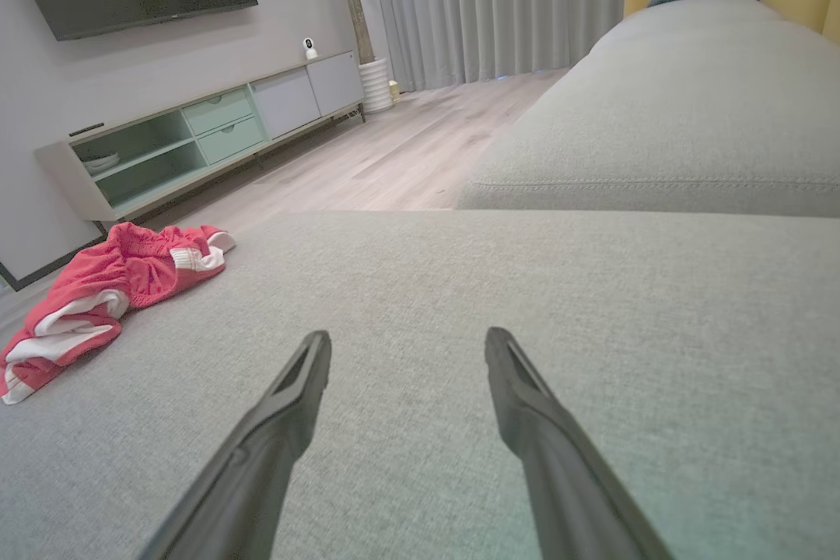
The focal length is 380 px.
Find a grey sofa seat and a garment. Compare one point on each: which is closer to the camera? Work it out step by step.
Grey sofa seat: at (717, 113), depth ≈ 43.0 cm
Garment: at (137, 269), depth ≈ 37.0 cm
Comparison: 37.0 < 43.0
Closer to the camera: garment
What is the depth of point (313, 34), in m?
2.766
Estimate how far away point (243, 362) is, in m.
0.237
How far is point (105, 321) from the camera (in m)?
0.323
